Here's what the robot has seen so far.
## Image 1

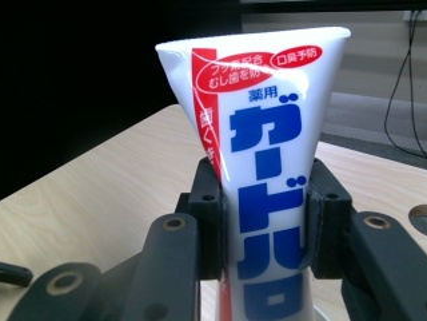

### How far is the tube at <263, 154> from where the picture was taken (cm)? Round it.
8 centimetres

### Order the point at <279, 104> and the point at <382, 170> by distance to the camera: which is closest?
the point at <279, 104>

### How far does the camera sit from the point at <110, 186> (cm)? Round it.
48 centimetres

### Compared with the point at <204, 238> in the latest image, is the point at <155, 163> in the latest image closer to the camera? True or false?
false

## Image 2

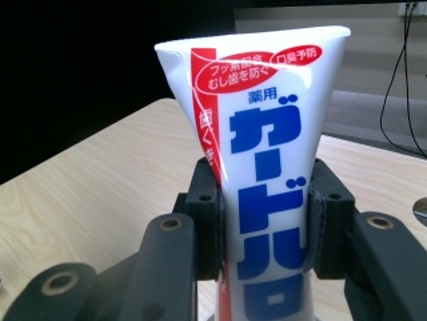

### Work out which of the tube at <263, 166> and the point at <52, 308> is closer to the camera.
the point at <52, 308>

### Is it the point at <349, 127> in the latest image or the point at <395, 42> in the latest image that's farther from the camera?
the point at <349, 127> in the latest image

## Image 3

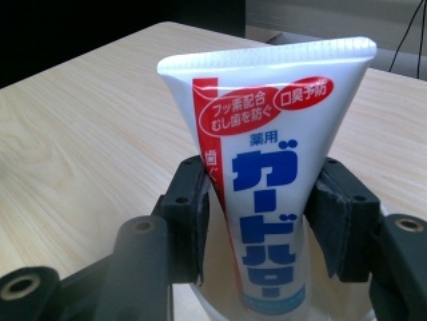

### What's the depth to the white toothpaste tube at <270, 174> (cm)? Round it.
8 centimetres

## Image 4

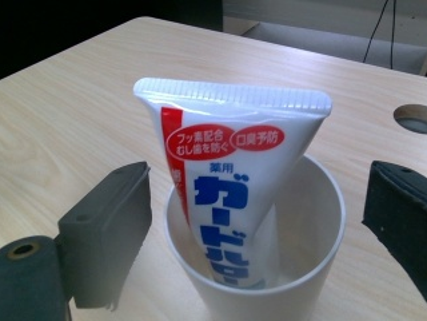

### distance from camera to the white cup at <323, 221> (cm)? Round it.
14 centimetres

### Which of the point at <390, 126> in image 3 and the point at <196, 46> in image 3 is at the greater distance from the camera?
the point at <196, 46> in image 3

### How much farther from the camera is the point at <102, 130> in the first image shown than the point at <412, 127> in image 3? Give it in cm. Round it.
77 centimetres

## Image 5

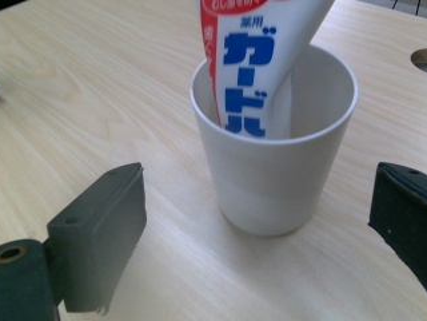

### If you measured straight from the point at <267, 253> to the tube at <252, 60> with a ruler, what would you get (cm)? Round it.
12 centimetres

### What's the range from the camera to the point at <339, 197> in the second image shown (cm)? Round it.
8 centimetres

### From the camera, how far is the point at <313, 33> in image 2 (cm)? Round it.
7 centimetres

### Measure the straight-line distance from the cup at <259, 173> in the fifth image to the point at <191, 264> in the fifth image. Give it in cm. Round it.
9 centimetres

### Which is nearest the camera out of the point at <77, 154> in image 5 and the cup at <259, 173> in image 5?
the cup at <259, 173> in image 5

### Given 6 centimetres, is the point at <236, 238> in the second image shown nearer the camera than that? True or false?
false

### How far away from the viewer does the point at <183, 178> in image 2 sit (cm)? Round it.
41 centimetres

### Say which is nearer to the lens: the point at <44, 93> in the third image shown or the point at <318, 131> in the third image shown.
the point at <318, 131> in the third image shown

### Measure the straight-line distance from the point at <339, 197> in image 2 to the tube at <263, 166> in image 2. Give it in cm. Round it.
2 centimetres

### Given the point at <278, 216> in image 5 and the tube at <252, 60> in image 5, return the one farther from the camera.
the point at <278, 216> in image 5

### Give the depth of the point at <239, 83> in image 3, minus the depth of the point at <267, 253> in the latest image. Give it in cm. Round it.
-11 centimetres

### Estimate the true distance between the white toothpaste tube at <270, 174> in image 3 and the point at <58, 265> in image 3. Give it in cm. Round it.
21 centimetres

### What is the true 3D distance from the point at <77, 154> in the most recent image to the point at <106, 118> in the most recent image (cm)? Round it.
5 centimetres

